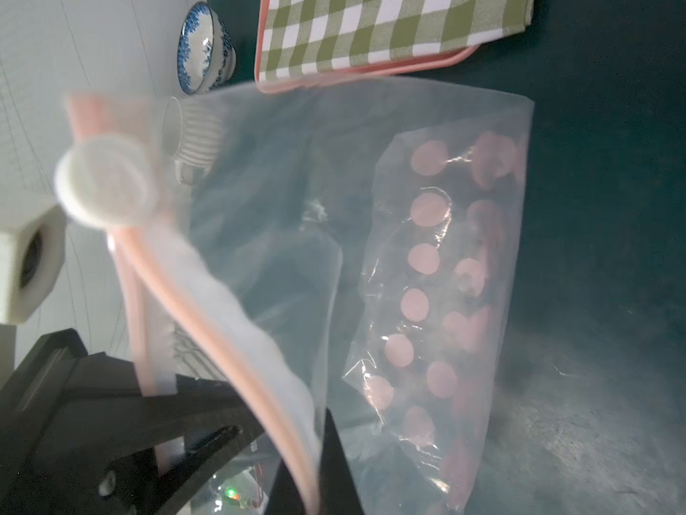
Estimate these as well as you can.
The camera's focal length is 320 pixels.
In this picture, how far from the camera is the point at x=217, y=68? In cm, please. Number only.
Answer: 44.1
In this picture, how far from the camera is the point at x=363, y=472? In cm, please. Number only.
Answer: 32.1
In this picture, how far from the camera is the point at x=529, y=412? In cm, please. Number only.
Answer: 25.5
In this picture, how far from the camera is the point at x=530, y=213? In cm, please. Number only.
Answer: 25.0
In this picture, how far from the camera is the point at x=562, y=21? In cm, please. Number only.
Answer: 23.5
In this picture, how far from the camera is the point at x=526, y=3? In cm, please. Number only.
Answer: 23.4
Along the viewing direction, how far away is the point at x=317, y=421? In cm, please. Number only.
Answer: 8.3
